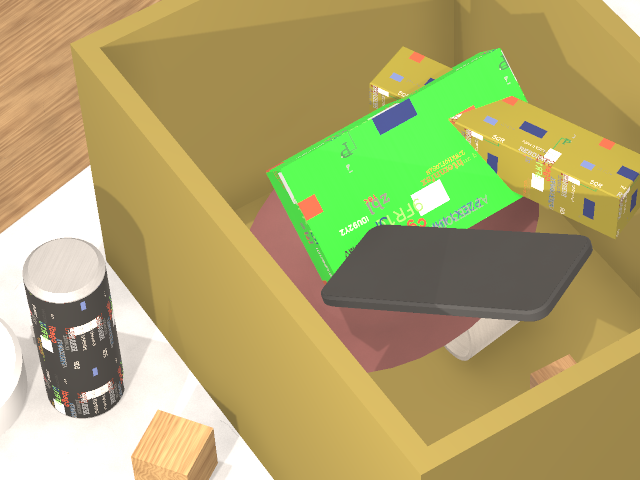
1. Distance of point <178, 416> from the lens, in feet? Round it.
6 feet
2. Taking 4 feet as the threshold, is the block at <175, 450> beyond it from the camera? Return a boolean.
true
3. Please report the distance between the lens and the box at <398, 166>. Use feet. Round it.
5 feet
4. Has the can at <74, 327> got more than 4.3 feet of space between it and the camera? Return a boolean.
true
